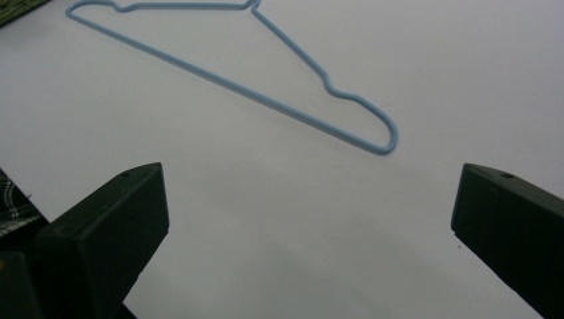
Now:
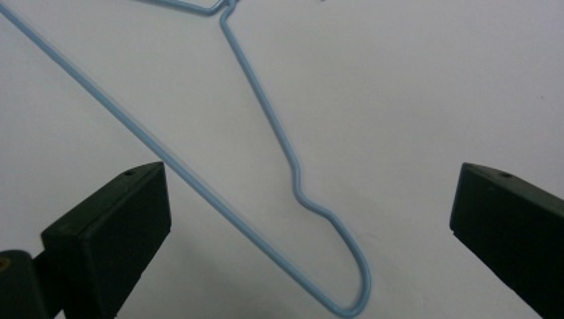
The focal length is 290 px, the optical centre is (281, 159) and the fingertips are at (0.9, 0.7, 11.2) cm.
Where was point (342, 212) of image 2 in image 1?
[364, 95]
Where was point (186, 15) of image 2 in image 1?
[226, 11]
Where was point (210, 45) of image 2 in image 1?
[247, 23]
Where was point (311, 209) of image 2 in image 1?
[341, 97]
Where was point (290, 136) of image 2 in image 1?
[316, 60]
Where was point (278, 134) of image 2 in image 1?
[307, 60]
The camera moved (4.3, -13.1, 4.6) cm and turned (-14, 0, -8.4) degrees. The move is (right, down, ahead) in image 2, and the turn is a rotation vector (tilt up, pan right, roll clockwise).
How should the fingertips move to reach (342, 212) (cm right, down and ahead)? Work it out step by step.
Match in image 1: (364, 95)
Lens distortion: small
With the camera's turn undone = (364, 95) rotated by (14, 0, 8.4) degrees = (386, 30)
Disparity in y = 30 − 212 = -182 px
Pixels from centre = 30 − 159 = -129 px
Depth = (focal length × move down − pixels from centre × move ahead) ÷ disparity = (290 × (-13.1) − (-129) × 4.6) ÷ (-182) = (-3799 − (-593.4)) ÷ (-182) = -3205.6 ÷ (-182) = 17.6 cm
Right of the camera = (x − centre x) × depth ÷ focal length = (342 − 281) × 17.6 ÷ 290 = 3.7 cm
Down from the camera = (y − centre y) × depth ÷ focal length = (212 − 159) × 17.6 ÷ 290 = 3.2 cm
Offset = (right, down, depth) − fingertips = (3.7, 3.2, 17.6) − (0.9, 0.7, 11.2) = (2.8, 2.5, 6.4) cm
Between the fingers? no
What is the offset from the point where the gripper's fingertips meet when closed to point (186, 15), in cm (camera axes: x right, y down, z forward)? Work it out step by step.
Match in image 1: (226, 11)
Lens distortion: small
With the camera's turn undone = (226, 11) rotated by (14, 0, 8.4) degrees = (248, -102)
Disparity in y = -102 − 15 = -117 px
Pixels from centre = -102 − 159 = -261 px
Depth = (focal length × move down − pixels from centre × move ahead) ÷ disparity = (290 × (-13.1) − (-261) × 4.6) ÷ (-117) = (-3799 − (-1200.6)) ÷ (-117) = -2598.4 ÷ (-117) = 22.2 cm
Right of the camera = (x − centre x) × depth ÷ focal length = (186 − 281) × 22.2 ÷ 290 = -7.3 cm
Down from the camera = (y − centre y) × depth ÷ focal length = (15 − 159) × 22.2 ÷ 290 = -11.0 cm
Offset = (right, down, depth) − fingertips = (-7.3, -11.0, 22.2) − (0.9, 0.7, 11.2) = (-8.2, -11.7, 11.0) cm
Between the fingers? no
